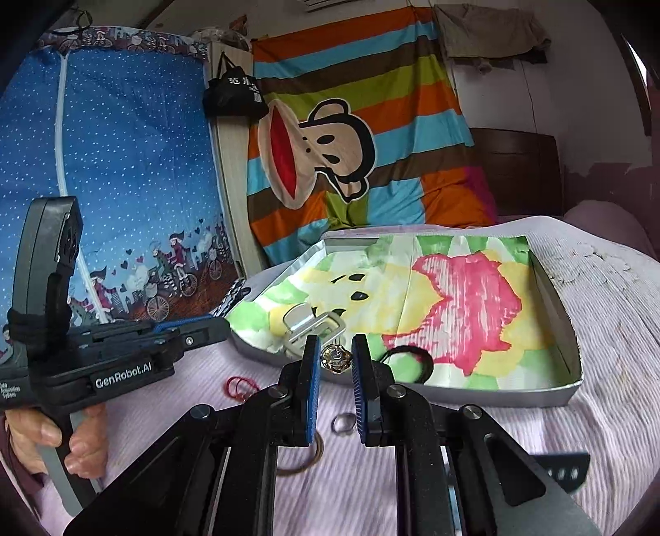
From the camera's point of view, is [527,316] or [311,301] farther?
[311,301]

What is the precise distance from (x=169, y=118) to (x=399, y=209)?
43.12 inches

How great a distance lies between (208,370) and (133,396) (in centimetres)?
9.2

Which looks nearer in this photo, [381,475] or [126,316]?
[381,475]

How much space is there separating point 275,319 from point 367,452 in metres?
0.194

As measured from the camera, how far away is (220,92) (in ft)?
2.803

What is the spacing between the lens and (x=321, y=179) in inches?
47.84

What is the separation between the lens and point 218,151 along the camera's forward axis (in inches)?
42.64

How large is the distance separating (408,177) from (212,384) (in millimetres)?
1237

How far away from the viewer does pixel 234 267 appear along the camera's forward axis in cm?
124.5

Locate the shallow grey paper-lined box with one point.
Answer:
(571,354)

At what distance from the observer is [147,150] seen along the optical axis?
0.652 m

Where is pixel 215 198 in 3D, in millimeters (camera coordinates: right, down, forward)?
(-543, -372, 1050)

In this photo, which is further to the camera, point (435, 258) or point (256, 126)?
point (256, 126)

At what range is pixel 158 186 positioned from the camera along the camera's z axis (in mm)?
738

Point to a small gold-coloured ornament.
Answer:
[335, 359]

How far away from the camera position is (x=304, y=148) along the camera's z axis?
4.079 feet

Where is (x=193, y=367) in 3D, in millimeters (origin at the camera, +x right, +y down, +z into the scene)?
(-145, 93, 226)

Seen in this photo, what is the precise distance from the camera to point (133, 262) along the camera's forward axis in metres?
0.650
